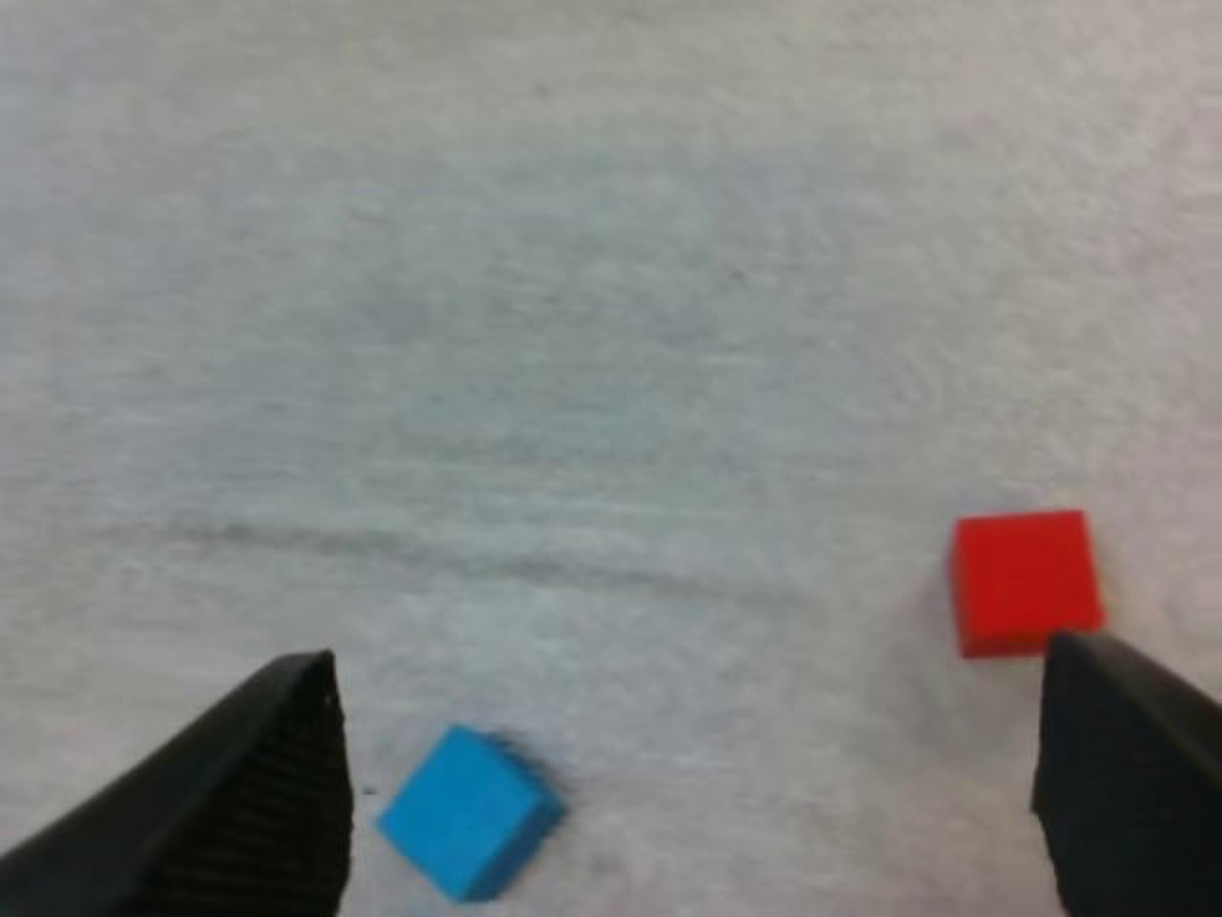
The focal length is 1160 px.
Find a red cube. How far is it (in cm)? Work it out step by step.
Position in the image: (1026, 583)
Endpoints: (1019, 514), (1031, 653)
Size in pixels = √((1031 - 1019)² + (653 - 514)²) = 140 px
Physical size ≈ 4.6 cm
Distance from the camera = focal length · physical size / size in pixels = 1160 · 4.6 / 140 = 38.1 cm
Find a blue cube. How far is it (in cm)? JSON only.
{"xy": [468, 812], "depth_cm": 37.2}
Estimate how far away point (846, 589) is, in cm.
41.1
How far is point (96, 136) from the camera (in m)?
0.560
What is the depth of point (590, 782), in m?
0.403
